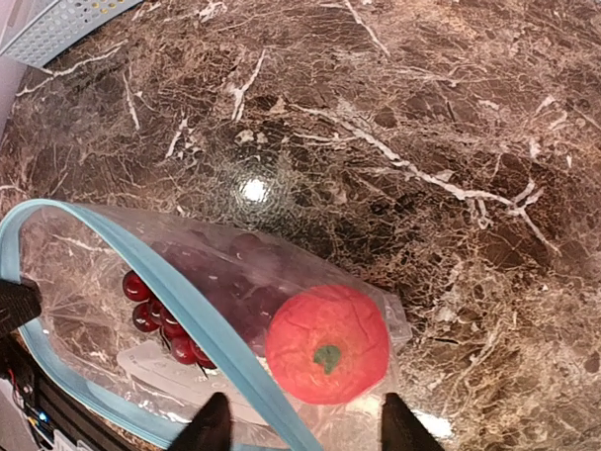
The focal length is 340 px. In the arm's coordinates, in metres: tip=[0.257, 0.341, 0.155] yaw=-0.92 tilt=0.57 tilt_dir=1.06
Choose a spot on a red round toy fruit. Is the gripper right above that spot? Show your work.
Red round toy fruit: pixel (328, 336)
Spot straight below the gripper: (333, 366)
Offset right in the picture ≈ -0.003 m
Offset up in the picture ≈ 0.012 m
Picture right, in the arm's axes = (cos(yaw), sin(yaw)) = (cos(-0.92), sin(-0.92)) = (0.606, -0.796)
Picture up, in the arm's axes = (-sin(yaw), cos(yaw)) = (0.796, 0.606)
Move = offset right × picture right + offset up × picture up = -0.003 × (0.606, -0.796) + 0.012 × (0.796, 0.606) = (0.008, 0.010) m
Target = tip + move = (0.257, 0.341) + (0.008, 0.010) = (0.265, 0.351) m
Length of the move = √(0.008² + 0.010²) = 0.013 m
Lined up (within 0.02 m)? 0.013 < 0.02, so yes
